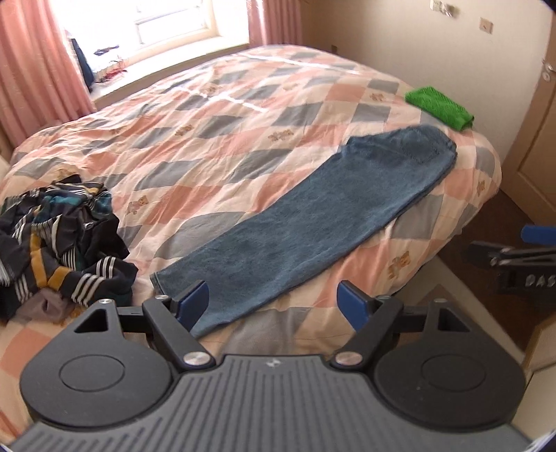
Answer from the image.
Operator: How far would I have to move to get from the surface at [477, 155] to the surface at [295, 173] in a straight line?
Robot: 0.656m
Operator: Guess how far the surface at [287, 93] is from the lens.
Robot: 0.957m
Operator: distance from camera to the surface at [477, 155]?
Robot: 0.672m
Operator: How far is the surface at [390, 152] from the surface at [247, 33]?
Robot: 1.964m
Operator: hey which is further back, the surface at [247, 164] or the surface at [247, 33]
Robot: the surface at [247, 33]
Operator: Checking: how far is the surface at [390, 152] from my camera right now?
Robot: 0.663m
